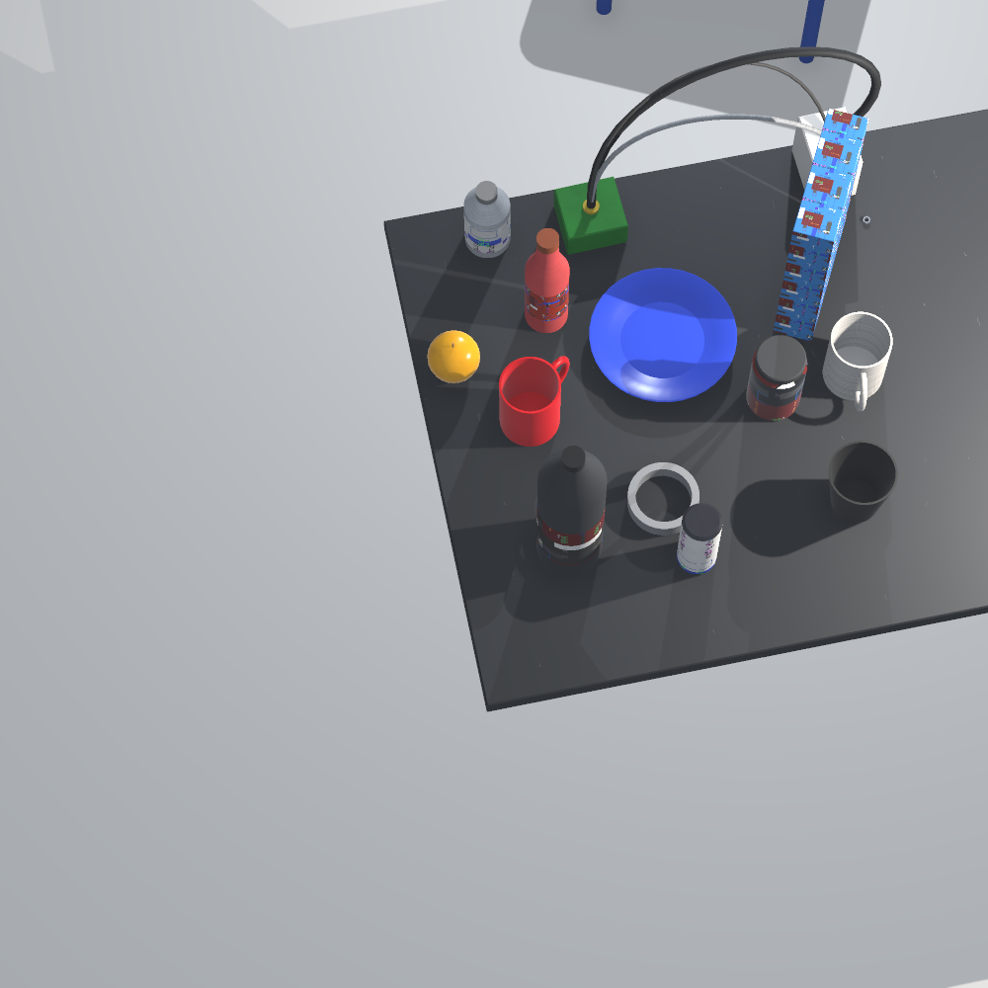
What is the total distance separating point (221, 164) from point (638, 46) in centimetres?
78.7

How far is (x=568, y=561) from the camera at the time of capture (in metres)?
3.772

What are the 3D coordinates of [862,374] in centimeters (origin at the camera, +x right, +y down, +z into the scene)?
(49.2, -15.9, 382.4)

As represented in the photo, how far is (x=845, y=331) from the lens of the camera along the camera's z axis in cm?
388.6

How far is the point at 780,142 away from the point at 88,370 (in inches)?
50.99

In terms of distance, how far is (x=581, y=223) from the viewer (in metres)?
3.959

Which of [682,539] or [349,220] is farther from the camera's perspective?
[349,220]

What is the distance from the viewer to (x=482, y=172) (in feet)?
16.761

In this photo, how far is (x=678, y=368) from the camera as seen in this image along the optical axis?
12.889 ft

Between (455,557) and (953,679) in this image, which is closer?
(455,557)

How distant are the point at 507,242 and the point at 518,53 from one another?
129.1 centimetres

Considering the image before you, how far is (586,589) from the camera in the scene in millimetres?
3815

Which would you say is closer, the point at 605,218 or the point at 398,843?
the point at 605,218

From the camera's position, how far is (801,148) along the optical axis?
398.7 centimetres

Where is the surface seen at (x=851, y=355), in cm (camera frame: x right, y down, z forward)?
(49.1, -19.1, 393.4)

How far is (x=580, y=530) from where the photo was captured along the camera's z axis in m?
3.668

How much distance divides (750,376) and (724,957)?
116.6 cm
